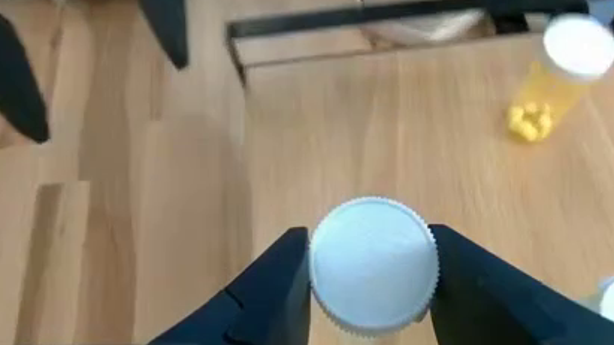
> Is the point at <575, 178> set back farther from the camera than the point at <136, 58>? (Y/N)
N
> What's the camera's distance to the point at <419, 144>? Answer in centimetres. Round it. Leave out the unit.
23
> Give the depth of the point at <172, 268> relative to the camera. Answer in centimetres. Round it. Leave out the unit.
37
> Tell me the distance from the camera to the point at <469, 338>. Answer in centimetres. Round it. Leave out the unit.
8
> Estimate how far from the lens the point at <14, 283> is. Answer in centimetres. Round it. Leave out the unit.
38
> Depth of the point at <528, 130> from the viewer? Answer in centimetres. Round it. Leave out the unit.
22
